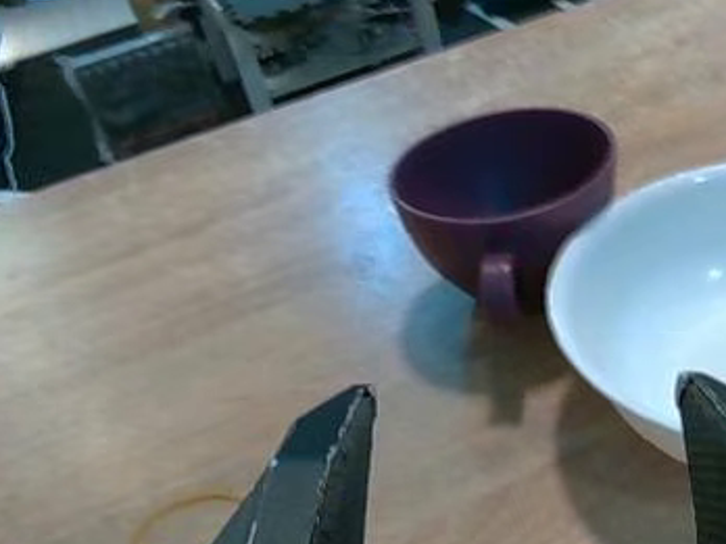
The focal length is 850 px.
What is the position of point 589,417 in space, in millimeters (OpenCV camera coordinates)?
(85, 55, 306)

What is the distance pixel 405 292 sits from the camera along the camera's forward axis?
0.403m

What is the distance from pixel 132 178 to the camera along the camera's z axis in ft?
1.952

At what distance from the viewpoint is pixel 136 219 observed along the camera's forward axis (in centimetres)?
54.3

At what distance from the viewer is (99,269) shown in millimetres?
503

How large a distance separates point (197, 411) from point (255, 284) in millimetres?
91

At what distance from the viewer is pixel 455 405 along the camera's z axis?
0.331 metres

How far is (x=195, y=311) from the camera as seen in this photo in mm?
439

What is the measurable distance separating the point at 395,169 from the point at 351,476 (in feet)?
0.918

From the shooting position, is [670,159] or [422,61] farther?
[422,61]

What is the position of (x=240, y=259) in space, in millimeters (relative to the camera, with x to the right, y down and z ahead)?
(-66, -7, 470)

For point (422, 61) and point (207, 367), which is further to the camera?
point (422, 61)

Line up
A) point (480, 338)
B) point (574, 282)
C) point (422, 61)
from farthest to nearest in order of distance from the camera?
point (422, 61)
point (480, 338)
point (574, 282)

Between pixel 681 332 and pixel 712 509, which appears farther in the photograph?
pixel 681 332

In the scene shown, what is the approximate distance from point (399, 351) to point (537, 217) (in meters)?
0.093

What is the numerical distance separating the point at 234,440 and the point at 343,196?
0.624 feet

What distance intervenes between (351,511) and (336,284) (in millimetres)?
334

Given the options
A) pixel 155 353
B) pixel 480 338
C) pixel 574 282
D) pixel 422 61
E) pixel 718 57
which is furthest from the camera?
pixel 422 61

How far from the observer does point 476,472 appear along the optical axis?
11.79 inches

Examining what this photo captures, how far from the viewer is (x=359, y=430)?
0.328ft

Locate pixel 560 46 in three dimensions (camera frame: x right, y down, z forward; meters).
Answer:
(0.143, -0.164, 0.602)

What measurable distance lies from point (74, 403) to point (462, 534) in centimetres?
20.9

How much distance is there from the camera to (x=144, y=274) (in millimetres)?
485
